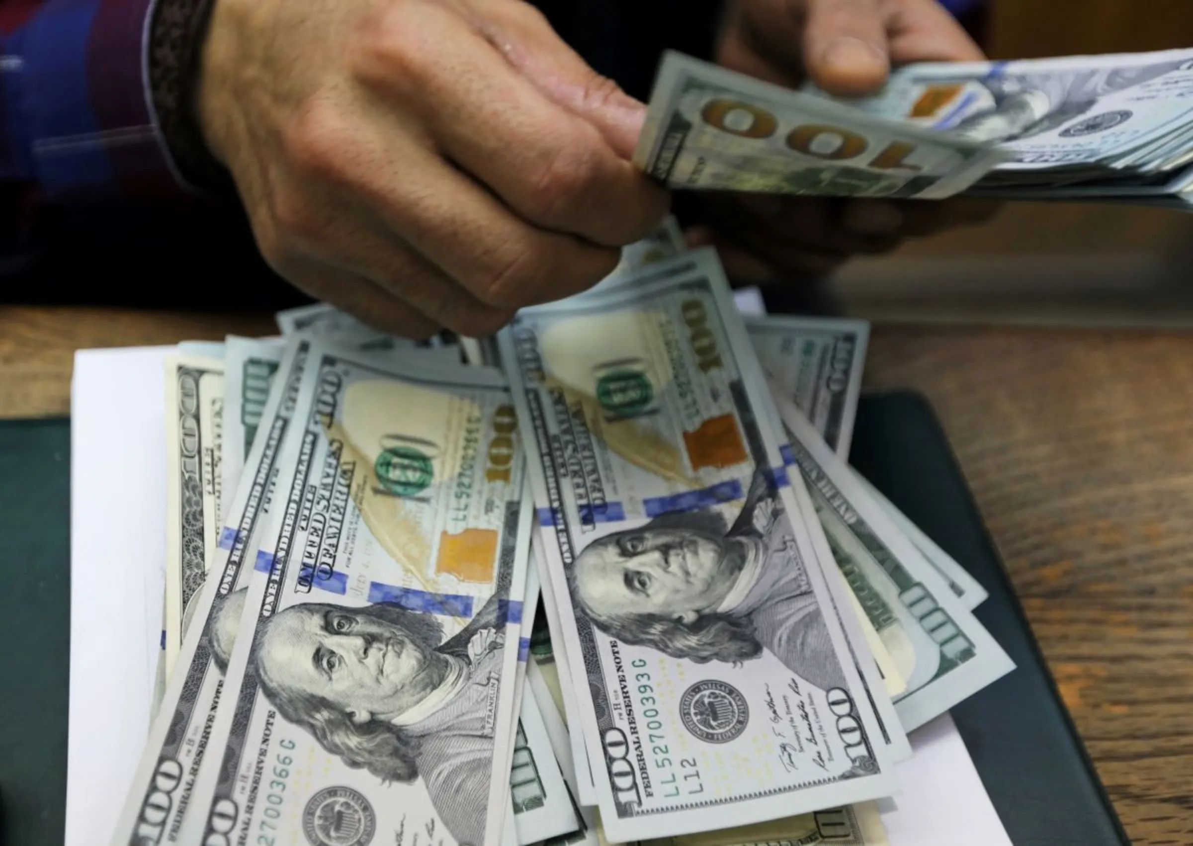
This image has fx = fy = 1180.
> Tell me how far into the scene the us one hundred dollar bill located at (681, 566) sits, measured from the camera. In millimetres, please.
289
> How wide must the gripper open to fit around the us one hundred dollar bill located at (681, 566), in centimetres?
6.3
